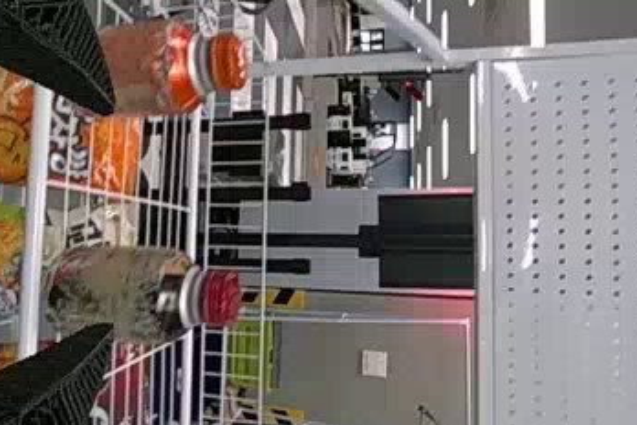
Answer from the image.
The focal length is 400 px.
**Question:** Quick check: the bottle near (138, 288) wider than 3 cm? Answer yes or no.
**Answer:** yes

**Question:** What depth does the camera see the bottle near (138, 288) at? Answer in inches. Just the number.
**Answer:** 9.9

